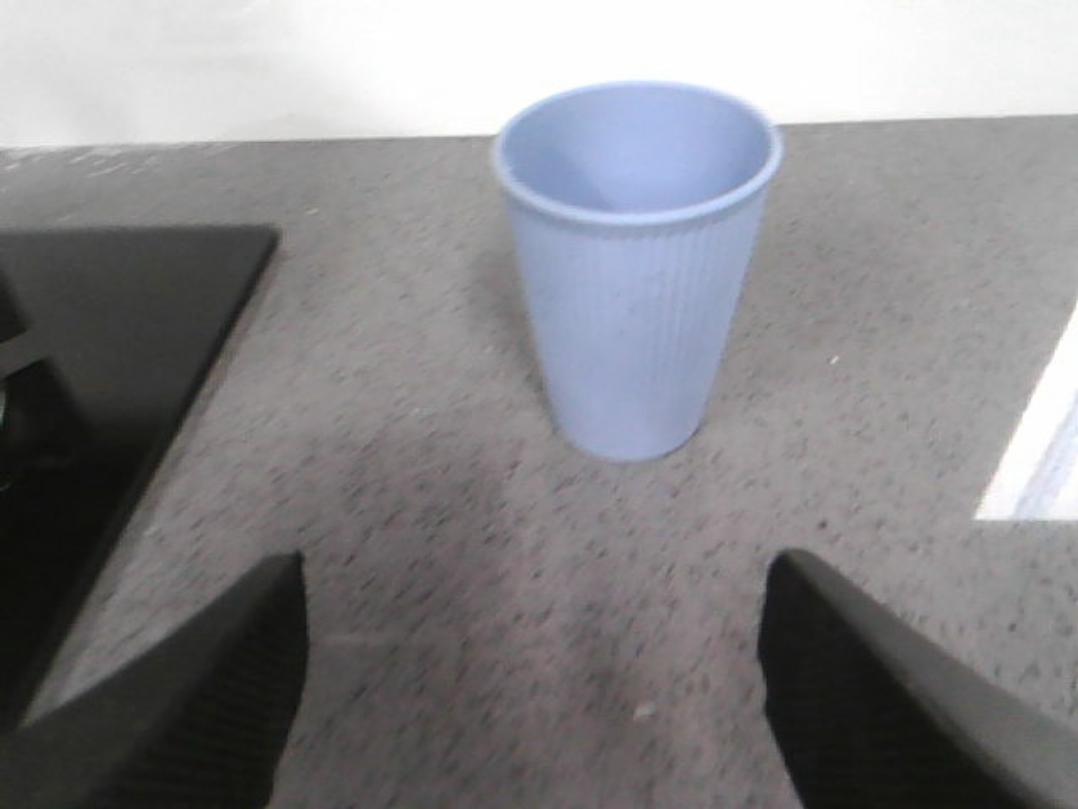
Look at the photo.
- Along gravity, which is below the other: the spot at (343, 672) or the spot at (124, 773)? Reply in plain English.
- It's the spot at (343, 672).
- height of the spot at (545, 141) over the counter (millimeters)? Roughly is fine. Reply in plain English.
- Its height is 101 mm.
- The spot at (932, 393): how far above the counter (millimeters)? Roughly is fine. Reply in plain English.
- It's 0 mm up.
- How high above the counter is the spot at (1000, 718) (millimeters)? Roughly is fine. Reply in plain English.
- Its height is 148 mm.
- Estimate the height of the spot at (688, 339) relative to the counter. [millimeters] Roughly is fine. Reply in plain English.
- Its height is 61 mm.
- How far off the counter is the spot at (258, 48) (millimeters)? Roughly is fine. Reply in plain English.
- Its height is 54 mm.
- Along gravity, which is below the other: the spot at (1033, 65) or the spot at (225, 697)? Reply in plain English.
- It's the spot at (1033, 65).
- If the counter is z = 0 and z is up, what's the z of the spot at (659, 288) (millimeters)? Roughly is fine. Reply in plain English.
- It's 85 mm up.
